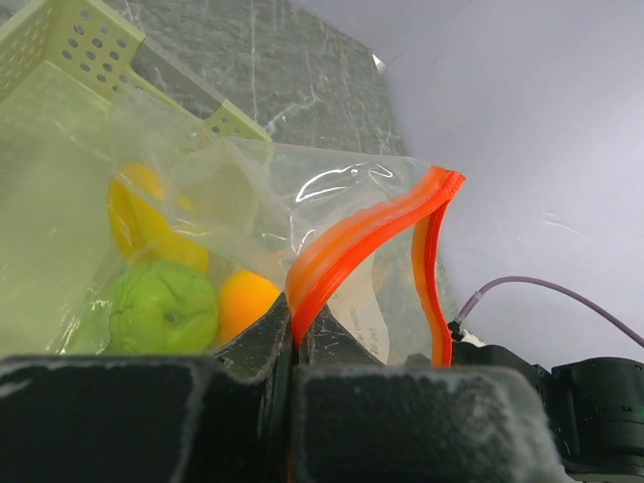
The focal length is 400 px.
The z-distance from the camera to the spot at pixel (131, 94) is 35.5cm.
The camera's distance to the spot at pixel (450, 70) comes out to 79.5cm.
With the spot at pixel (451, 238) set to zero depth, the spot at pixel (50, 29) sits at -49.3cm.
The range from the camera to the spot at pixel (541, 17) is 68.1cm.
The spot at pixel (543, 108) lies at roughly 68.3cm from the camera.
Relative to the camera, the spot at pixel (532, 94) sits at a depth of 69.4cm.
